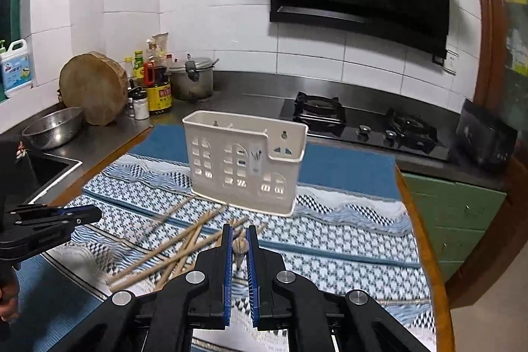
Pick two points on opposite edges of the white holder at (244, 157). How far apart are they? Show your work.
True size ≈ 15.6 cm
Opposite edges: (232, 205), (247, 115)
Size in pixels = sqrt((247 - 232)^2 + (205 - 115)^2) = 91 px
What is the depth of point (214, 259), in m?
0.087
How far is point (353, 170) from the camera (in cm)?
48.6
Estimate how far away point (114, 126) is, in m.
0.816
